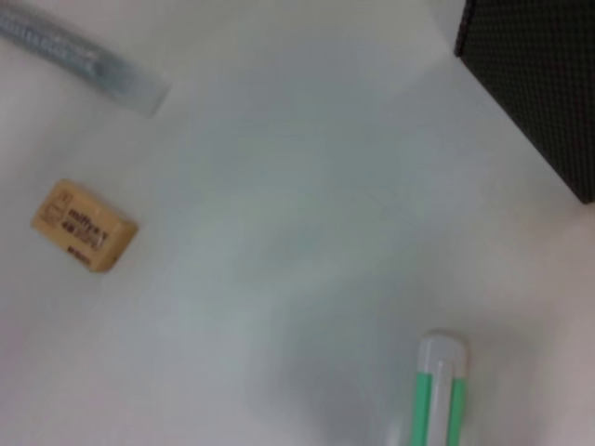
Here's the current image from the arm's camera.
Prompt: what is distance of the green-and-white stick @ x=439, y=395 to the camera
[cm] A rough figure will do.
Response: Approx. 18 cm.

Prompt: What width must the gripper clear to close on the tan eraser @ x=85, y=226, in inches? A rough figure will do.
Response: Approx. 1 in.

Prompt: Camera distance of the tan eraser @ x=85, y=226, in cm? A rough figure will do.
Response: Approx. 20 cm.

